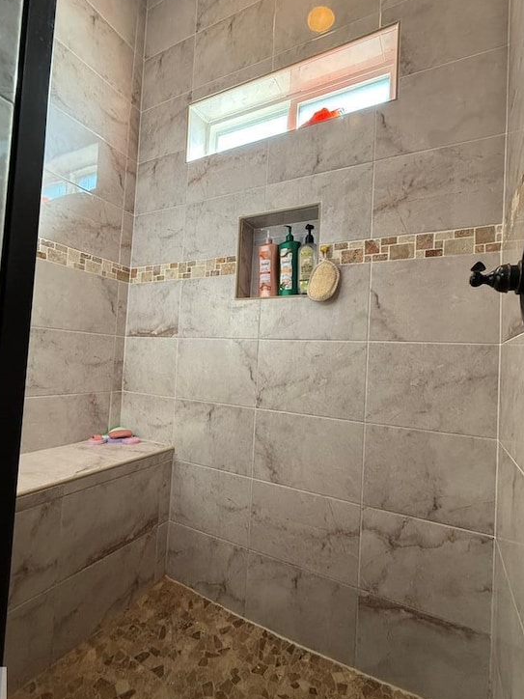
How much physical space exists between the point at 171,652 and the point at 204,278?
4.81 ft

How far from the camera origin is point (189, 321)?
1.64 metres

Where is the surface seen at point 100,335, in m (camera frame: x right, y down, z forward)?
(-0.81, -0.07, 1.73)

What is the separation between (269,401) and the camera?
1398 millimetres

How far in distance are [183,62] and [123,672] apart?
8.56 feet

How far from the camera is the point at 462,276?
1.09 meters

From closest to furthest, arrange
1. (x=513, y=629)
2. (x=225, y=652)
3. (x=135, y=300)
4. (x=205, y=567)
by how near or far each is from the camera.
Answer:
(x=513, y=629) < (x=225, y=652) < (x=205, y=567) < (x=135, y=300)

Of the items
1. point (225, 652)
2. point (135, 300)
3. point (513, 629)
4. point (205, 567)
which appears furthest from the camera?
point (135, 300)

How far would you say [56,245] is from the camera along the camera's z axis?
1.53m

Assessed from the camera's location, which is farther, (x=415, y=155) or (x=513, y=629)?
(x=415, y=155)

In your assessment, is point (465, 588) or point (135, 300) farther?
point (135, 300)

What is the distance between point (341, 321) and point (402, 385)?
0.32 meters

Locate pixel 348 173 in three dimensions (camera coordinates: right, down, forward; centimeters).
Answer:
(33, -67, 129)

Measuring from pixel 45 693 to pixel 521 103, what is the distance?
2146 millimetres

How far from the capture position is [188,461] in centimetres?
159

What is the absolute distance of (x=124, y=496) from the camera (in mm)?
1410

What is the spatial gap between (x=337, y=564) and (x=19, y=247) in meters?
1.33

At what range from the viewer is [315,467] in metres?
1.28

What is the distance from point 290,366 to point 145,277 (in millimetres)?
964

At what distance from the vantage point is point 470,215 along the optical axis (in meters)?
1.09

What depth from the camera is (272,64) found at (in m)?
1.48

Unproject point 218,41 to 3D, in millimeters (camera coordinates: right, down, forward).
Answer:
(-206, -1482, 1641)
